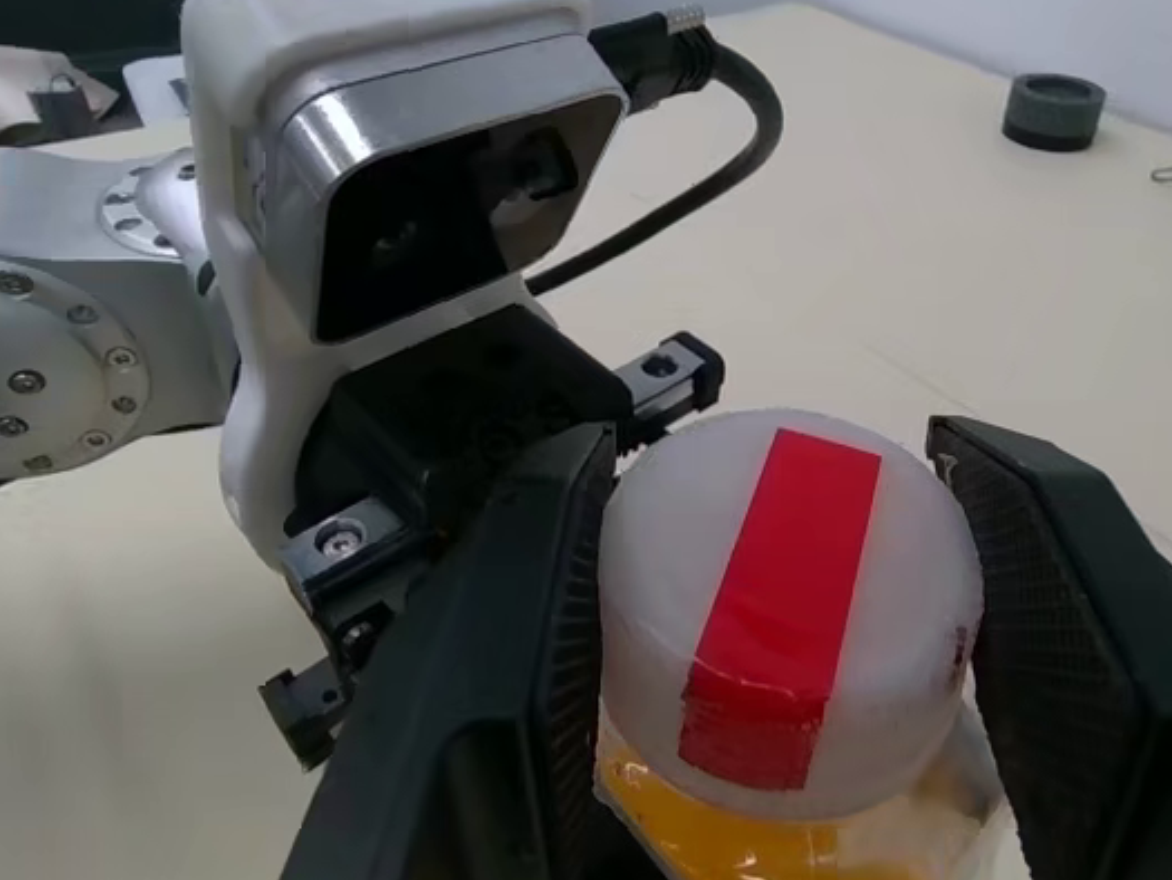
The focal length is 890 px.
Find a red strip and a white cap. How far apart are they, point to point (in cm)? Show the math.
Red strip: at (771, 642), depth ~ 7.5 cm
White cap: at (791, 577), depth ~ 7.9 cm
Offset across the image ~ 0.5 cm
Depth offset = 7.9 - 7.5 = 0.4 cm
Straight-line distance = sqrt(offset across the image**2 + depth offset**2) = sqrt(0.5**2 + 0.4**2) = 0.6 cm
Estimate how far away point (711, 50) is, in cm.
15.6
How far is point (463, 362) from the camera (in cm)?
15.6
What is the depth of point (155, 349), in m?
0.20
